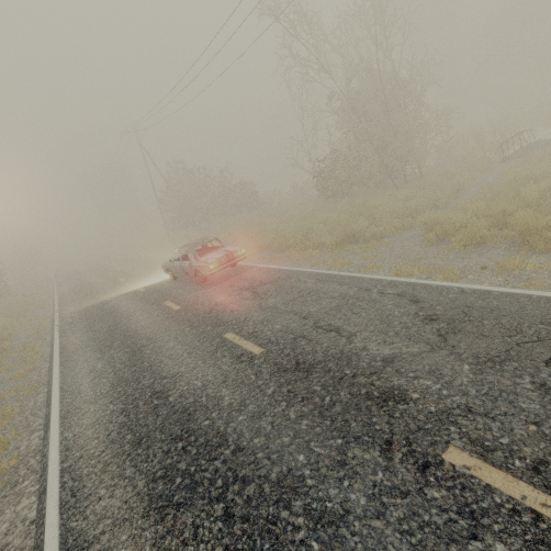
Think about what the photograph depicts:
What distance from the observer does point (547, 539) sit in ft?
8.98

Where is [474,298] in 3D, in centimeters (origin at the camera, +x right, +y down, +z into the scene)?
(334, 35, 629)

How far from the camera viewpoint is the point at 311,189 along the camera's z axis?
31744mm

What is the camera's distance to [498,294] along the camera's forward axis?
6.19m

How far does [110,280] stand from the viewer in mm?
20745

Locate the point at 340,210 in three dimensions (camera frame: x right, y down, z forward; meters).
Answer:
(3.26, -3.39, 18.07)

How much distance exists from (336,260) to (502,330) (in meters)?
6.20

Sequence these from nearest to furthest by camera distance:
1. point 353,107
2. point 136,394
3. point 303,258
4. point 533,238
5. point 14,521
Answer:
point 14,521
point 136,394
point 533,238
point 303,258
point 353,107

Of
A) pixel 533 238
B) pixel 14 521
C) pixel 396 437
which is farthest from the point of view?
pixel 533 238

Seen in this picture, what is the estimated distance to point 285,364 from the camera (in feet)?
19.2

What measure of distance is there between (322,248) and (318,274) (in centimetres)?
354

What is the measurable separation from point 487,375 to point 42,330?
1633 cm

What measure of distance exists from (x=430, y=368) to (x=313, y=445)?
1842 millimetres

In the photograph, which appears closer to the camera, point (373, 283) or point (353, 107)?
point (373, 283)

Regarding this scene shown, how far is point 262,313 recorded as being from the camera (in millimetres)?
8271

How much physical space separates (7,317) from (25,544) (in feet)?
69.1

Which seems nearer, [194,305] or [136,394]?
[136,394]

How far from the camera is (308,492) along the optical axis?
11.8 ft

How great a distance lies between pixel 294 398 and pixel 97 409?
3.96 metres

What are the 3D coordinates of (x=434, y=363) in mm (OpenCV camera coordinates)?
(2037, 1129, 4848)

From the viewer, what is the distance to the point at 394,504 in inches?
128

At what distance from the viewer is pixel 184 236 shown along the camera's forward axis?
31.3 metres
